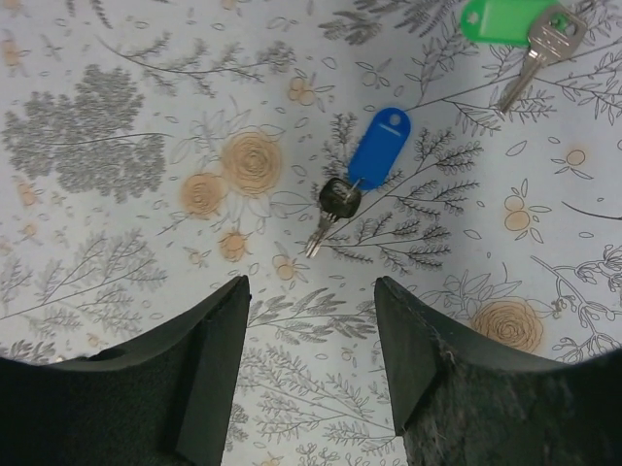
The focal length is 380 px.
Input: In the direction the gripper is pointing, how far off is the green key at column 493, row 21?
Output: approx. 12.5 centimetres
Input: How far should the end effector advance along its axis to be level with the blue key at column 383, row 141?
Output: approx. 9.5 centimetres
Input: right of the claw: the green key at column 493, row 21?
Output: yes
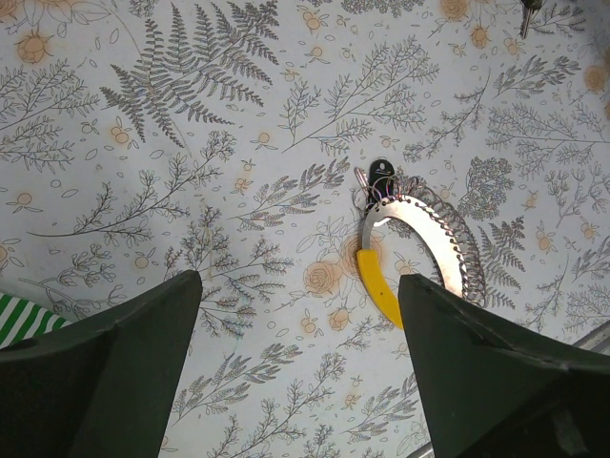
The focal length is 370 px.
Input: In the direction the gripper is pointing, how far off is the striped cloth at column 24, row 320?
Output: approx. 3.3 centimetres
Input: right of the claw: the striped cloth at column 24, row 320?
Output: no
